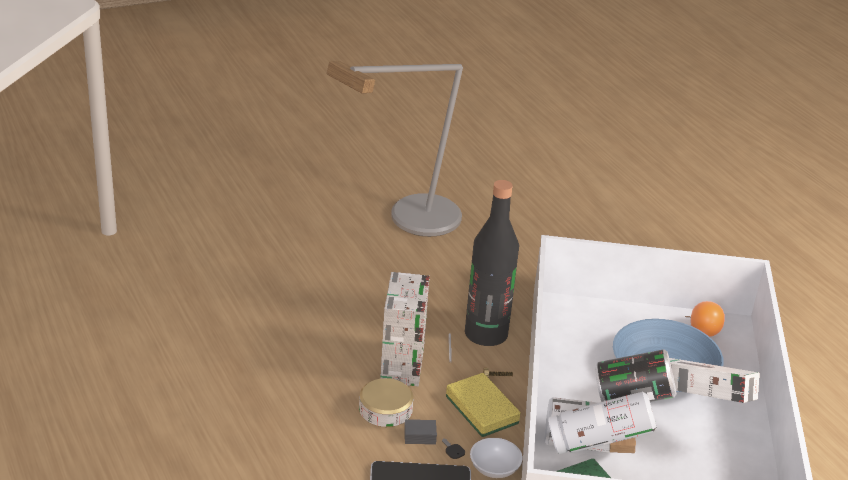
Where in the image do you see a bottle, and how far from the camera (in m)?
(493,273), 2.121 m

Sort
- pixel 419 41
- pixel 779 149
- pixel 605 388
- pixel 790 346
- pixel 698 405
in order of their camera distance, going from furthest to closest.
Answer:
pixel 419 41
pixel 779 149
pixel 790 346
pixel 698 405
pixel 605 388

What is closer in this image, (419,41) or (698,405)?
(698,405)

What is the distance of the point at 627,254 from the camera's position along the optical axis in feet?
7.47

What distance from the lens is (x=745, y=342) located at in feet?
7.40

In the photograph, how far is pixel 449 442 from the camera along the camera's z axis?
200.3cm

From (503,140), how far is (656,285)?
0.62 metres

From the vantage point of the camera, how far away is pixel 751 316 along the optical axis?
7.602 feet

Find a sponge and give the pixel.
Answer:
[482, 404]

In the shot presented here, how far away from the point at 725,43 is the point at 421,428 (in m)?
1.70

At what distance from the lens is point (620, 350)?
2.18m

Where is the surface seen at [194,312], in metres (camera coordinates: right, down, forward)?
(-0.397, 0.125, 2.233)

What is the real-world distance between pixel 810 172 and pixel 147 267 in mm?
1412

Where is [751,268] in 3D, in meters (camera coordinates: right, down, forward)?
(0.575, 0.050, 2.266)

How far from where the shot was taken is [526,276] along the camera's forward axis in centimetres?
238.4

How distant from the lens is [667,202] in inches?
103.57

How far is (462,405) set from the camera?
2.05 meters

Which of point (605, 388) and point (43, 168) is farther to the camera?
point (43, 168)

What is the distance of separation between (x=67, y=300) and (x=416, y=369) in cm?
63.4
